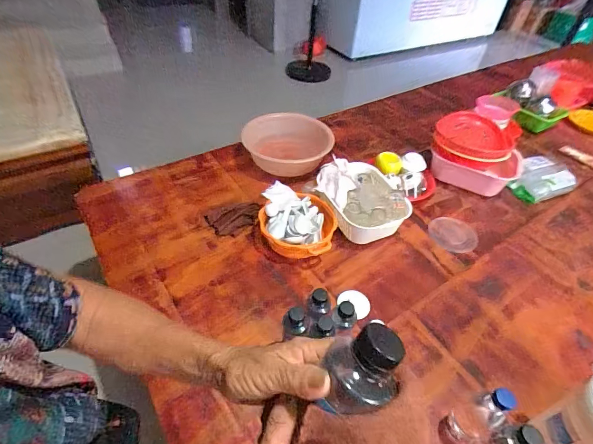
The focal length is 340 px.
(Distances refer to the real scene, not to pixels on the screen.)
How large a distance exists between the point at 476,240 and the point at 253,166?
0.779 meters

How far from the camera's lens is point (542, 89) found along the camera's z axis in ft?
5.538

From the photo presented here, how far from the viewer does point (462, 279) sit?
3.027ft

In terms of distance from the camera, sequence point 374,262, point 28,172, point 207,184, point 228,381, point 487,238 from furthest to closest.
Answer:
1. point 28,172
2. point 207,184
3. point 487,238
4. point 374,262
5. point 228,381

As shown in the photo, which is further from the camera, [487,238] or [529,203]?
[529,203]

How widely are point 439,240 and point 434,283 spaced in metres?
0.185

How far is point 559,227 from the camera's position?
43.60 inches

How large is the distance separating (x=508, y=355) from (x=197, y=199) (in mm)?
963

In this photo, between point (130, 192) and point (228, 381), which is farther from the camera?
point (130, 192)

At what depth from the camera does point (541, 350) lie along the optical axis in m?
0.796

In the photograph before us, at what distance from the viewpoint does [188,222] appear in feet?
3.401

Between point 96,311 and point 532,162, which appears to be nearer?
point 96,311

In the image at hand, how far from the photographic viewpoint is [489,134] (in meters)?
1.218

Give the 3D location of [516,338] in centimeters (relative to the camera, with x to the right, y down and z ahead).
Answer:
(52.7, 28.0, 81.3)

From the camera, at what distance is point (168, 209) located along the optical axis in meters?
1.079

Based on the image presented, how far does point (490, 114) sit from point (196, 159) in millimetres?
1279

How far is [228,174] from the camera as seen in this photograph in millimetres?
1216

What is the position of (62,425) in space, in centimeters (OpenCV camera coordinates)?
(-18.5, 16.2, 26.9)

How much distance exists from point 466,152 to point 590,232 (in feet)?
1.480

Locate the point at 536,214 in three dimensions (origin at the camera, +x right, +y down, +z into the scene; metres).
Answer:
(0.819, -0.025, 1.158)

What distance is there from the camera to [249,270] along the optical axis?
926mm

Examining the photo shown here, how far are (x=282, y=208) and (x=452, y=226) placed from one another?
0.557 metres

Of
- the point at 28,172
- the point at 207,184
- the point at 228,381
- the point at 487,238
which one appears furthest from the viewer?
the point at 28,172
